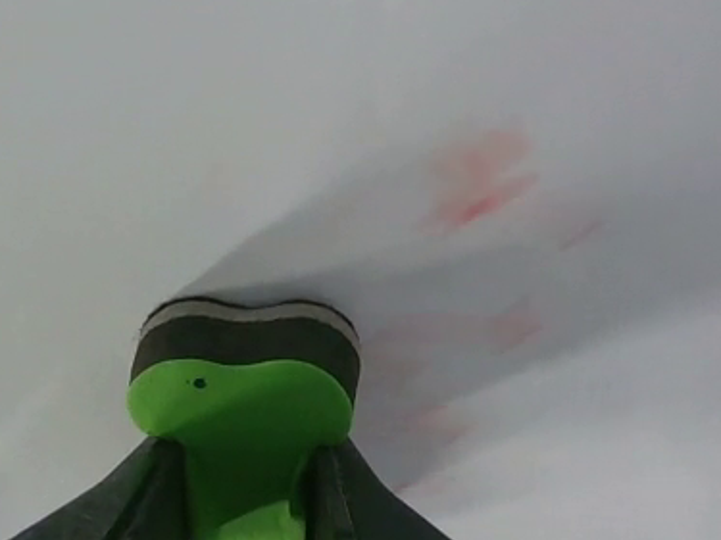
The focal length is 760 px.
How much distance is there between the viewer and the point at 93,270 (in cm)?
12.2

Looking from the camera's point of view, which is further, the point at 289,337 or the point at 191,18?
the point at 289,337

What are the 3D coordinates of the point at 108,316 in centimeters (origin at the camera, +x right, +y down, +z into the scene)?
(-4.4, 0.8, 12.8)

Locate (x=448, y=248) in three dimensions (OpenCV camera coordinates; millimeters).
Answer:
(14, -3, 126)

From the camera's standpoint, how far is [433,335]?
137 millimetres

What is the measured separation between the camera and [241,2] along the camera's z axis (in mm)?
100

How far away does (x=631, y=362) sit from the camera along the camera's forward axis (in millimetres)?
145

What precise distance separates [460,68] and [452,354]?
0.177 ft

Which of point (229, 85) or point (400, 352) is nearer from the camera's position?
point (229, 85)

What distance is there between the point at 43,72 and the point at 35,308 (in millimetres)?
43

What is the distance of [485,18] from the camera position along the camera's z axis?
0.341ft

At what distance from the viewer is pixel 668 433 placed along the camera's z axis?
15.8cm

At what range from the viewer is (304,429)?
12.1cm

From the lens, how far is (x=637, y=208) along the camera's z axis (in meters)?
0.124

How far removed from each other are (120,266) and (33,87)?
0.032 metres

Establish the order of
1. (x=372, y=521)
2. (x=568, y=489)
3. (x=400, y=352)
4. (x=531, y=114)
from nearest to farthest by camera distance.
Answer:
1. (x=372, y=521)
2. (x=531, y=114)
3. (x=400, y=352)
4. (x=568, y=489)

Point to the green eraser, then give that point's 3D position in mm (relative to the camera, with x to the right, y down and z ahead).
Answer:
(241,412), at (-19, 23, 118)

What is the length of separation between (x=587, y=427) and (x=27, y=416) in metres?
0.112
